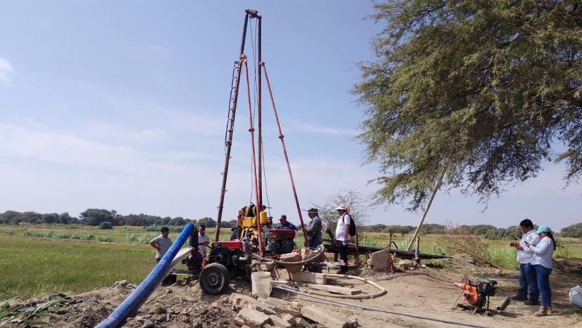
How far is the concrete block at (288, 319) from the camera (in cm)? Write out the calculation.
Endpoints: (280, 313), (296, 324)
Actual size: about 27.4 cm
Size in the image = sqrt((296 - 280)^2 + (324 - 313)^2) = 19 px
Focal length: about 460 px
Distance = focal length * actual size / size in the image = 460 * 27.4 / 19 = 663.4 cm
